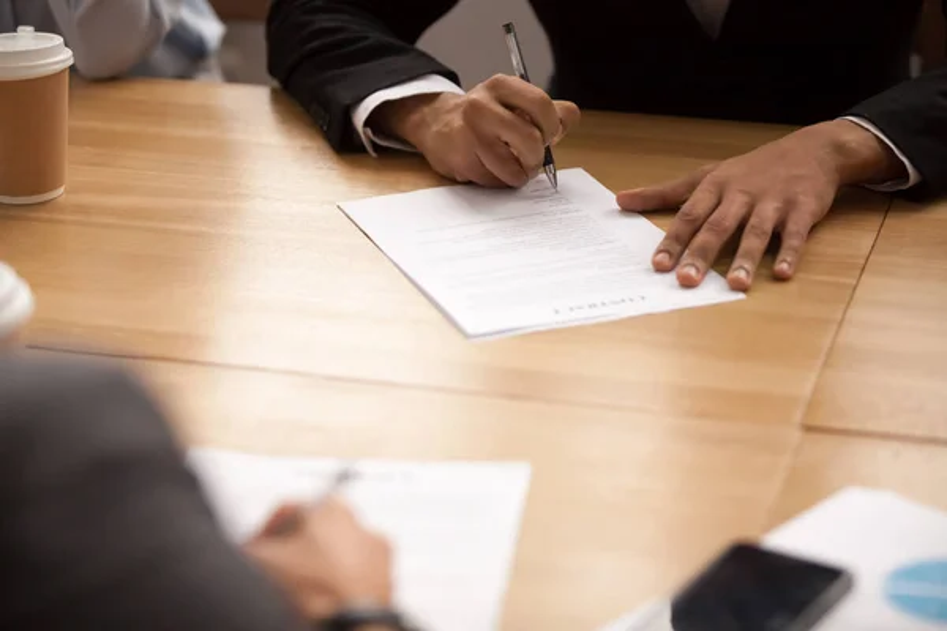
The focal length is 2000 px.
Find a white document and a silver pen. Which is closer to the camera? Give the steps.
White document: at (527, 254), depth ≈ 151.2 cm
Silver pen: at (526, 78), depth ≈ 166.7 cm
Comparison: 151.2 < 166.7
Closer: white document
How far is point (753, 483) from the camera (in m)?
1.238
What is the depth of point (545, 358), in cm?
136.3
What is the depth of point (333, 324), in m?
1.404
